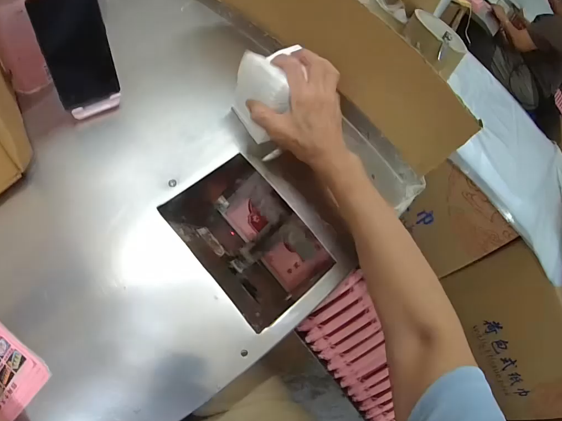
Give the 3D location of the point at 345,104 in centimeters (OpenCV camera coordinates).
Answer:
(10.2, -15.1, 47.8)

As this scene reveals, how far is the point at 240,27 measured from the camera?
498 millimetres

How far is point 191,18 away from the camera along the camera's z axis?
0.48m

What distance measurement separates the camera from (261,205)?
1.645ft

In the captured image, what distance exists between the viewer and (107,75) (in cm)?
36.7

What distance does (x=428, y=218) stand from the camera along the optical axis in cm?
59.2

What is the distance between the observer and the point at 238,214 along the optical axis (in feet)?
1.79

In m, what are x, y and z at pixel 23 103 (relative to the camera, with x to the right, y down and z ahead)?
(-0.339, -0.157, 0.351)

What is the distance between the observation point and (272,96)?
1.205 feet

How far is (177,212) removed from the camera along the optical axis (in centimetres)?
42.8

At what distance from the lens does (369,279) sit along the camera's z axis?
1.167 feet

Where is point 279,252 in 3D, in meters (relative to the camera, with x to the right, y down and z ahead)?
(-0.002, 0.065, 0.528)
